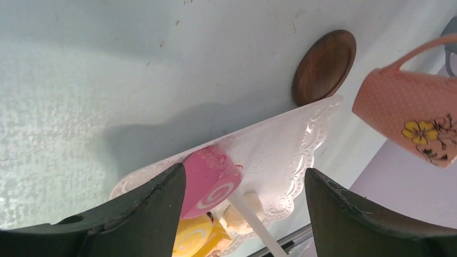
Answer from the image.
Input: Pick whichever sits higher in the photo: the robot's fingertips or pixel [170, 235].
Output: the robot's fingertips
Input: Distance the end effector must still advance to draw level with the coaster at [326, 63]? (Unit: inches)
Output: 5.8 inches
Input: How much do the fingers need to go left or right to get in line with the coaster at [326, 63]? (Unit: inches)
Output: 3.2 inches right
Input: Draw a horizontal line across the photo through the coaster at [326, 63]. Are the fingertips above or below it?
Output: below
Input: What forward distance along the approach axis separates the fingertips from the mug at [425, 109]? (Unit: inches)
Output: 3.4 inches
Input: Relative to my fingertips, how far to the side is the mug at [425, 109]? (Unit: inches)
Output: 6.3 inches right
